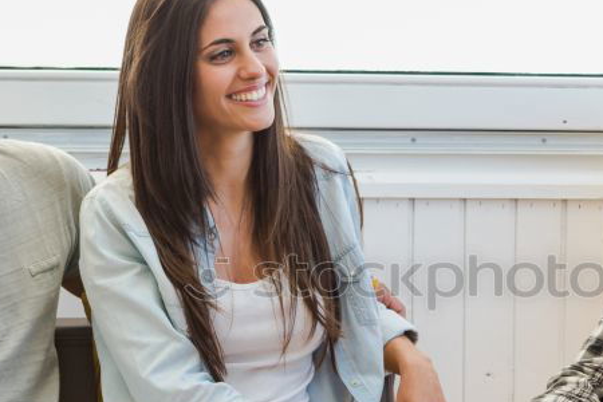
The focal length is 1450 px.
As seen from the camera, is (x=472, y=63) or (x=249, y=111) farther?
(x=472, y=63)

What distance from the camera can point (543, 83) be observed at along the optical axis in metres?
2.85

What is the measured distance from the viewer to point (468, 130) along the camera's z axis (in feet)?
9.38

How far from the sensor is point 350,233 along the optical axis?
2.29 meters

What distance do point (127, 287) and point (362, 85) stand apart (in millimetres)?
886

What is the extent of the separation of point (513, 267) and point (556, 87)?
0.37 metres

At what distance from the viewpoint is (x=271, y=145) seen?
89.3 inches

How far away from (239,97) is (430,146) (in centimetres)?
74

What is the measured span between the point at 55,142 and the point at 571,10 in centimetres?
106

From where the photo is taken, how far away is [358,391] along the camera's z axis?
7.19ft

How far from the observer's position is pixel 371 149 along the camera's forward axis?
2862mm

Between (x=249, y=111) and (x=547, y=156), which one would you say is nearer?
(x=249, y=111)

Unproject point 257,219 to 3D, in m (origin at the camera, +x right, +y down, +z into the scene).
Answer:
(-0.07, 0.03, 2.25)

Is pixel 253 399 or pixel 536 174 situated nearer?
pixel 253 399

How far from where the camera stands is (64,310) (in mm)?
2831

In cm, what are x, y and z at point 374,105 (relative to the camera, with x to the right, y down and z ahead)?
(14, -19, 284)

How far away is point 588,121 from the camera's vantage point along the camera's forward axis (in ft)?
9.40

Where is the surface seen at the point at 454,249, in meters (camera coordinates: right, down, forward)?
(0.30, 0.10, 2.82)

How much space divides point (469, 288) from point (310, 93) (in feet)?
1.62

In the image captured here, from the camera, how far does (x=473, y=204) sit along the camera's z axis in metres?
2.82

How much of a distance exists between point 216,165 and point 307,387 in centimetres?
37
